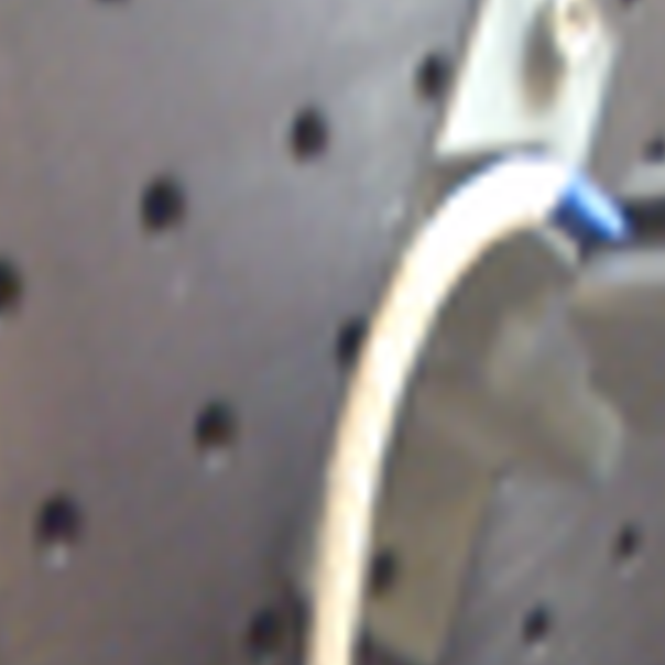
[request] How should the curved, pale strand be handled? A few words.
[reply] Grip gently, avoid sharp bends
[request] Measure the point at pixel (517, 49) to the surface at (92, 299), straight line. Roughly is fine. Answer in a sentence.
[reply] The point at pixel (517, 49) and the surface at (92, 299) sit about 79 millimetres from each other.
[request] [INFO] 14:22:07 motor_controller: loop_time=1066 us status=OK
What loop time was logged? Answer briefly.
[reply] 1066 us
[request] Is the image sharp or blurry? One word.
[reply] Blurry
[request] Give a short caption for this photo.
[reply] Pale curved cable against a perforated panel
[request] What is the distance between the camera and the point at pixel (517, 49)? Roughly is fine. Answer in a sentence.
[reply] The estimated depth of the point at pixel (517, 49) from the camera is 186 millimetres.
